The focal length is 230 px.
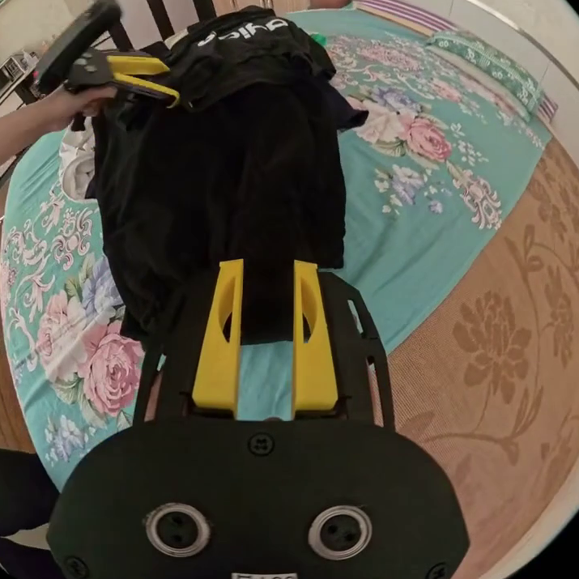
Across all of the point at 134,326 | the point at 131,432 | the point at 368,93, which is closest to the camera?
the point at 131,432

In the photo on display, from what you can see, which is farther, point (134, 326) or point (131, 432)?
point (134, 326)

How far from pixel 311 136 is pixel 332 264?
0.496 ft

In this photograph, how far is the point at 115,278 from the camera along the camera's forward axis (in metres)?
0.208

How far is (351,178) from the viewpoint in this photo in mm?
275

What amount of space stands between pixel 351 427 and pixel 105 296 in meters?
0.301

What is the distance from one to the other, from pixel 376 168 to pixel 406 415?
1.025 feet

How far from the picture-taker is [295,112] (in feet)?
0.747

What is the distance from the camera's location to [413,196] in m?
0.272

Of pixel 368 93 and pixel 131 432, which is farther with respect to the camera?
pixel 368 93

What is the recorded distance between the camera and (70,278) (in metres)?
0.230

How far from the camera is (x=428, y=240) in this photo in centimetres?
25.9

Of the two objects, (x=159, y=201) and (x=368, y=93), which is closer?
(x=159, y=201)

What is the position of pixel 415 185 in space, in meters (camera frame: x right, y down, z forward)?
(0.185, -0.142, 0.277)

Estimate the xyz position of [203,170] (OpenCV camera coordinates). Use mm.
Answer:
(-97, -136, 224)

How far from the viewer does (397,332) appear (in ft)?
0.772

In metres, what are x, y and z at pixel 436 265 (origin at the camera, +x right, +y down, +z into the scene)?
(0.185, -0.026, 0.253)

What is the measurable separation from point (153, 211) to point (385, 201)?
0.288 m

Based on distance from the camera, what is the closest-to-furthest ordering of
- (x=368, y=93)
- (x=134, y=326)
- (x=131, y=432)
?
(x=131, y=432), (x=134, y=326), (x=368, y=93)

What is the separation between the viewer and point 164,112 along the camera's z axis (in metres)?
0.203

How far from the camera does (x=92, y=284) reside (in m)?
0.229

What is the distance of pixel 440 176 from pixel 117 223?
0.468 m

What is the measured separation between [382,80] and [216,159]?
443mm
